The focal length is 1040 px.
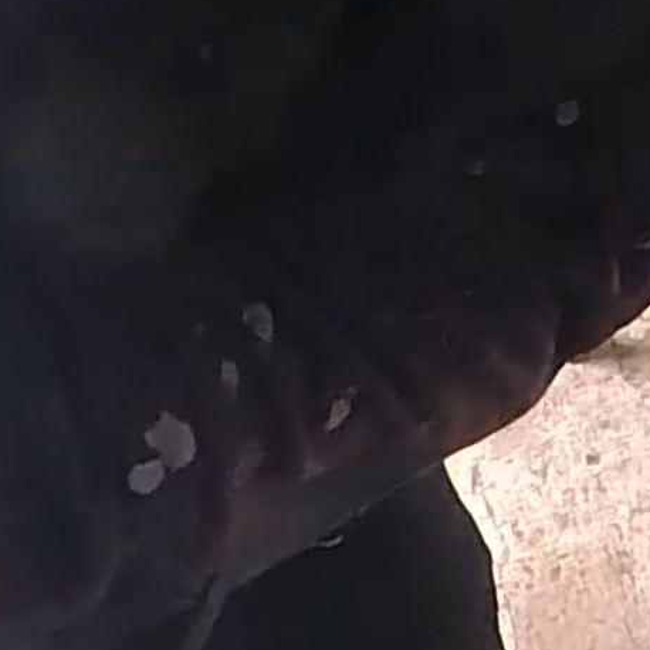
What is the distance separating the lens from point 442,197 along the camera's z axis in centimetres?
24.7

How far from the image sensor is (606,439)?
1382 mm

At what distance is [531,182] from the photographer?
9.83 inches

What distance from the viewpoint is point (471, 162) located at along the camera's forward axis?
0.247m

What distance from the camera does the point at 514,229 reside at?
25.3 cm

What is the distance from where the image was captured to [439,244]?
0.250 m

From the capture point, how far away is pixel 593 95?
24.4cm
